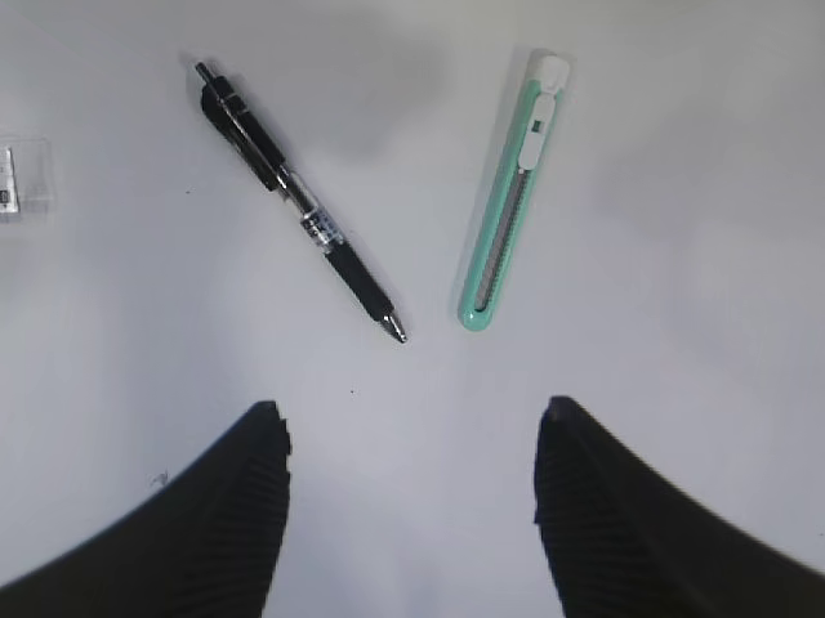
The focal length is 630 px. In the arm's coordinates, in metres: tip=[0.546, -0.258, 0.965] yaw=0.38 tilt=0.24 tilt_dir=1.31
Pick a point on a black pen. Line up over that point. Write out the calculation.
Black pen: at (224, 108)
Going straight down, the gripper lands at: (347, 257)
Error right in the image ~ -0.048 m
Error up in the image ~ 0.063 m
Image right, in the arm's axes = (cos(yaw), sin(yaw)) = (cos(0.38), sin(0.38)) = (0.929, 0.371)
Image up, in the arm's axes = (-sin(yaw), cos(yaw)) = (-0.371, 0.929)
Move = error right * image right + error up * image up = -0.048 * (0.929, 0.371) + 0.063 * (-0.371, 0.929) = (-0.068, 0.041) m
New position = tip + move = (0.546, -0.258) + (-0.068, 0.041) = (0.478, -0.217) m
Length of the move = sqrt((-0.068)**2 + 0.041**2) = 0.079 m
Already lined up (within 0.02 m)? 0.079 >= 0.02, so no
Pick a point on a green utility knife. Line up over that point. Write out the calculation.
Green utility knife: at (548, 71)
Going straight down, the gripper lands at: (347, 257)
Error right in the image ~ 0.091 m
Error up in the image ~ 0.079 m
Image right, in the arm's axes = (cos(yaw), sin(yaw)) = (cos(0.38), sin(0.38)) = (0.929, 0.371)
Image up, in the arm's axes = (-sin(yaw), cos(yaw)) = (-0.371, 0.929)
Move = error right * image right + error up * image up = 0.091 * (0.929, 0.371) + 0.079 * (-0.371, 0.929) = (0.055, 0.107) m
New position = tip + move = (0.546, -0.258) + (0.055, 0.107) = (0.601, -0.151) m
Length of the move = sqrt(0.055**2 + 0.107**2) = 0.120 m
Already lined up (within 0.02 m)? 0.120 >= 0.02, so no
